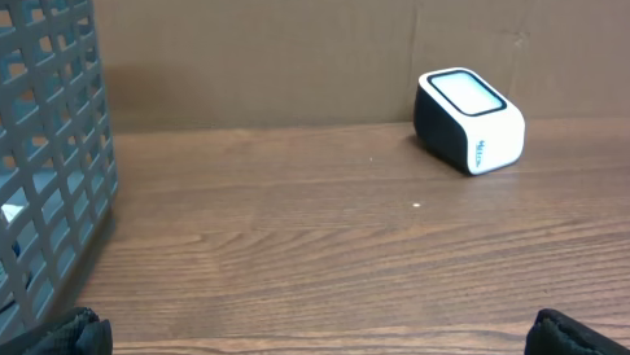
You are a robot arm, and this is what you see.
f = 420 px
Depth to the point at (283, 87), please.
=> 603 mm.
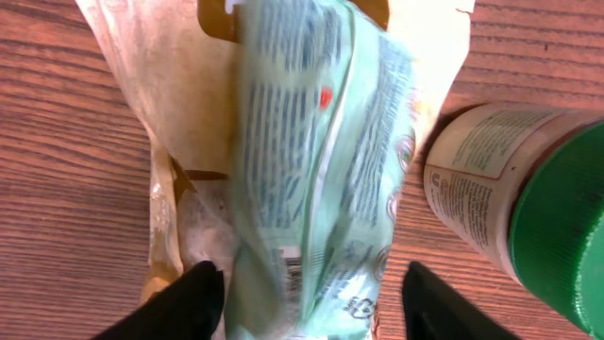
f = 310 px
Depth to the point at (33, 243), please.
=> 145 mm.
